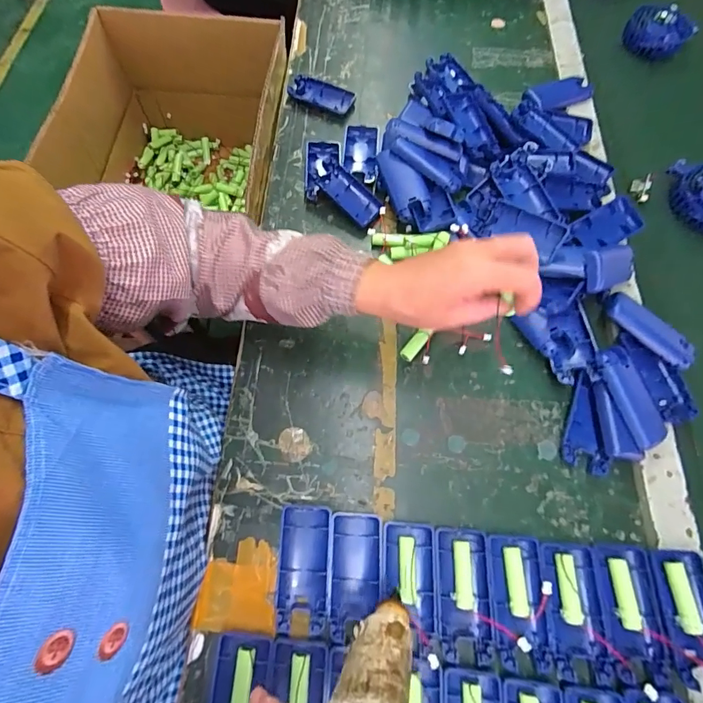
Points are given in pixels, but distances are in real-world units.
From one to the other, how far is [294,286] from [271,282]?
0.020 meters

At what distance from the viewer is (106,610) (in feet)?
0.758

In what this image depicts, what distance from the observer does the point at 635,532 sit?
419mm

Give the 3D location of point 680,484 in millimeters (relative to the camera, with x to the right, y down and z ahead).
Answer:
(306, 120, 434)

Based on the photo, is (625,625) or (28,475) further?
(625,625)

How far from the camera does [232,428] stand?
1.437 feet

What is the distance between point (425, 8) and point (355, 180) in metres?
0.390

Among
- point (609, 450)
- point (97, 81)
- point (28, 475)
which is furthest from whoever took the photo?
point (97, 81)

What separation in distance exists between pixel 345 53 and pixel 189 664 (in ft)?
2.469

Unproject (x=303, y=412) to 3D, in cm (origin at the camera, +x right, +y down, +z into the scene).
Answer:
(-5.1, 6.0, 44.7)

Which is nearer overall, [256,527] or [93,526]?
[93,526]

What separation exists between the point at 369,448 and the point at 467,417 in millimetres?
104

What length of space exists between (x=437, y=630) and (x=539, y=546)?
11.2 cm

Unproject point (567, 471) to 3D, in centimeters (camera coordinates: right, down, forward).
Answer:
(20.4, 11.0, 43.5)

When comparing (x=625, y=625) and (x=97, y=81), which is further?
(x=97, y=81)

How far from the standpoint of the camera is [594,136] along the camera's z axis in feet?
1.859

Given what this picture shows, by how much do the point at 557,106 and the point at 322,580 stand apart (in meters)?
0.647

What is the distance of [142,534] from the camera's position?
251 millimetres

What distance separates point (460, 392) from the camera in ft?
1.498

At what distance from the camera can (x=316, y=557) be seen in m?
0.403

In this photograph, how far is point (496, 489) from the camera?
43.1cm

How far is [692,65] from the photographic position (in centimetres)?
76.9

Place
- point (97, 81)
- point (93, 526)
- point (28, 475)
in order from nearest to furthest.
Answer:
point (28, 475) → point (93, 526) → point (97, 81)
